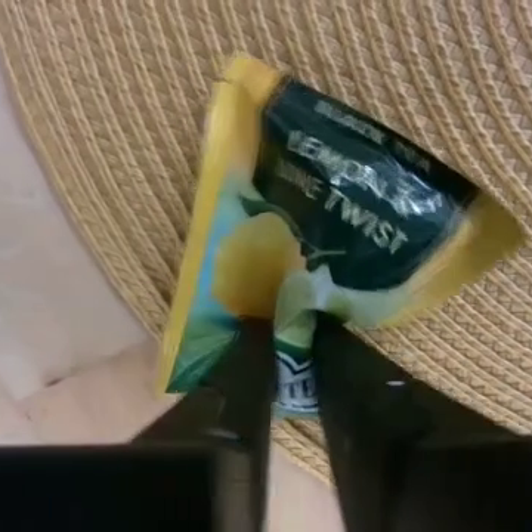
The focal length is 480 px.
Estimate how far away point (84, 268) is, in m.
0.093
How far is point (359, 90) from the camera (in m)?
0.081
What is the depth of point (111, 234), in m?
0.090
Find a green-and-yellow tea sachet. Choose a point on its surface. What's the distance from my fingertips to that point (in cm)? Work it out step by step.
Where the fingertips would meet: pixel (303, 343), depth ≈ 10.9 cm
Green-and-yellow tea sachet: pixel (345, 229), depth ≈ 8.1 cm
Forward = object depth - fingertip depth = 8.1 - 10.9 = -2.8 cm
Right of the fingertips ≈ 0.4 cm
Down from the fingertips ≈ -2.4 cm
Total distance = sqrt(forward^2 + right^2 + down^2) = sqrt((-2.8)^2 + 0.4^2 + (-2.4)^2) = 3.7 cm
